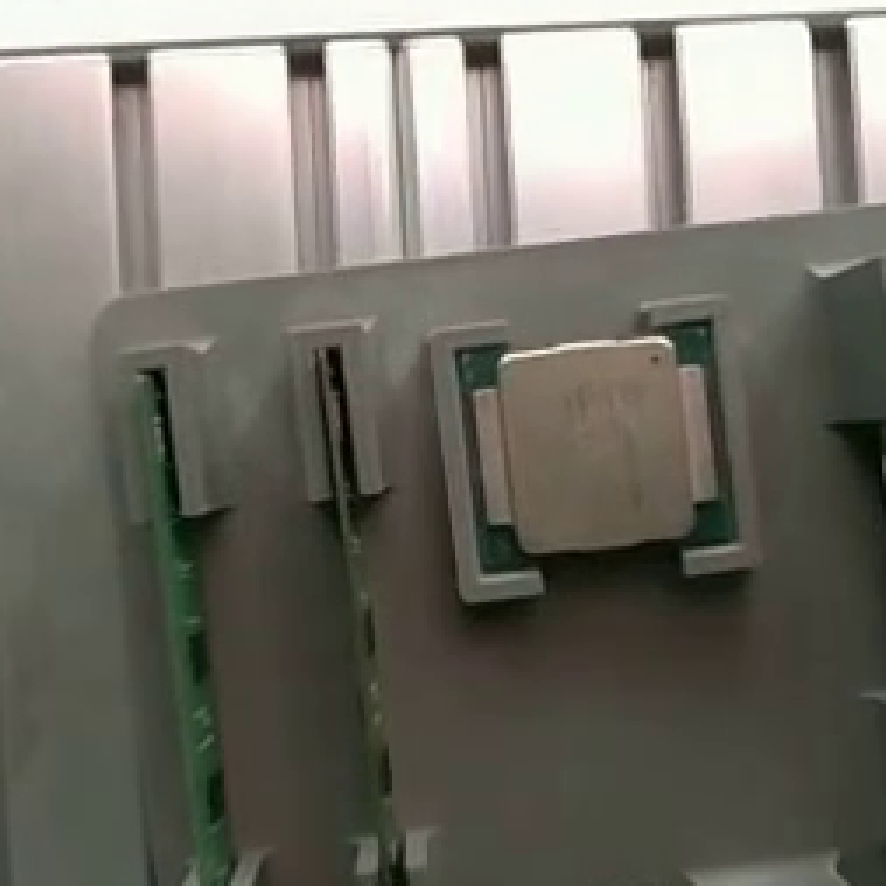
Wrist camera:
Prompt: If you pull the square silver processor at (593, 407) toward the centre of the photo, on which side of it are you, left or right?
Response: left

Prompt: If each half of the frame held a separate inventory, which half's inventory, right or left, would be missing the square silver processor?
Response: left

